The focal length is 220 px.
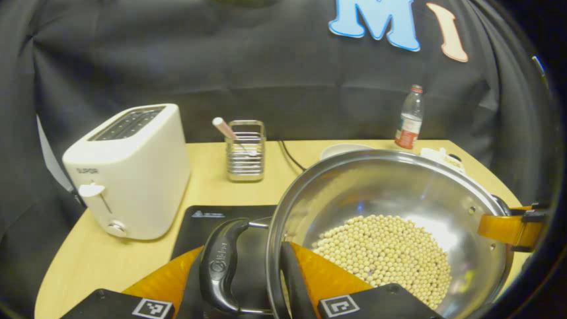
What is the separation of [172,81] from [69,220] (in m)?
0.674

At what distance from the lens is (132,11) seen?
0.294m

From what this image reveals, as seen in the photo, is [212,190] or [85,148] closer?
[85,148]

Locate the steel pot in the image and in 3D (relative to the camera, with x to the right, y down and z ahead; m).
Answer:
(401, 193), at (0.160, 0.050, 0.247)

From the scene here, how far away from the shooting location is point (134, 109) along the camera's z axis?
0.309 m

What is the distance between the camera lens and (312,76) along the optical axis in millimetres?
514

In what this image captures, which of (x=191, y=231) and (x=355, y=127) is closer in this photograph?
(x=191, y=231)

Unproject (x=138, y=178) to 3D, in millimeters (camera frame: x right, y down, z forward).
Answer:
(-168, 27, 204)

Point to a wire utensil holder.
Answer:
(245,149)

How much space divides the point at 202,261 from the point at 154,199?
0.179 meters

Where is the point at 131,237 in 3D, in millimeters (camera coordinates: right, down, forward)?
(-218, 136, 232)

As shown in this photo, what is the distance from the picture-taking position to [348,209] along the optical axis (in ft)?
0.774

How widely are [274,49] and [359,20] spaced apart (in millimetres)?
286

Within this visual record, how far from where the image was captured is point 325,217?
0.220m

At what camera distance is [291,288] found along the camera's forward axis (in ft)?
0.288

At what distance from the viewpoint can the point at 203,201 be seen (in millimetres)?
361

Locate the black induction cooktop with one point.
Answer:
[215, 220]

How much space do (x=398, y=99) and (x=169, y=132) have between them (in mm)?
665

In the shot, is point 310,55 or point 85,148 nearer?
point 85,148

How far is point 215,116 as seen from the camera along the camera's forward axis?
52.8cm

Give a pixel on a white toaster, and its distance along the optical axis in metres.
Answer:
(130, 169), 0.192 metres
